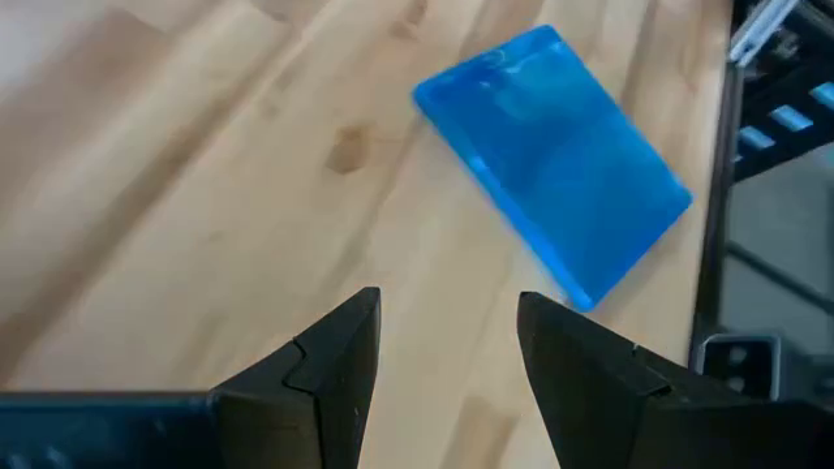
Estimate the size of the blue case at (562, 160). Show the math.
Actual size ~ 18.7 cm
Opposite edges: (481, 55), (639, 259)
Apparent size = sqrt((639 - 481)**2 + (259 - 55)**2) = 258 px
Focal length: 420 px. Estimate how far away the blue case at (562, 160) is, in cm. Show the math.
Depth = focal length * actual size / apparent size = 420 * 18.7 / 258 = 30.4 cm
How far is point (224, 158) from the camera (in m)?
0.23
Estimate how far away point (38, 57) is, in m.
0.21
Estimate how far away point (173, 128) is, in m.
0.23
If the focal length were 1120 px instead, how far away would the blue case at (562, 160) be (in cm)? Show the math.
Depth = focal length * actual size / apparent size = 1120 * 18.7 / 258 = 81.2 cm
